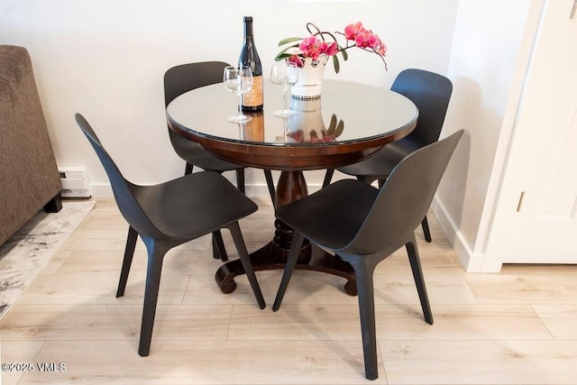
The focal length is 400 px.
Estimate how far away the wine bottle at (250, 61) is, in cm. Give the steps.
Opposite edges: (245, 16), (254, 111)
Real span ≈ 35.9 cm
Apparent span = √((254 − 245)² + (111 − 16)²) = 95 px
Distance = focal length × real span ÷ apparent span = 400 × 35.9 ÷ 95 = 151.2 cm
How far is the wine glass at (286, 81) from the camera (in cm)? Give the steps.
Opposite edges: (284, 59), (281, 117)
Real span ≈ 20.8 cm
Apparent span = √((284 − 281)² + (117 − 59)²) = 58 px
Distance = focal length × real span ÷ apparent span = 400 × 20.8 ÷ 58 = 143.4 cm
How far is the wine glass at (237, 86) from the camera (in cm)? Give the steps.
Opposite edges: (238, 66), (238, 123)
Real span ≈ 19.9 cm
Apparent span = 123 − 66 = 57 px
Distance = focal length × real span ÷ apparent span = 400 × 19.9 ÷ 57 = 139.6 cm
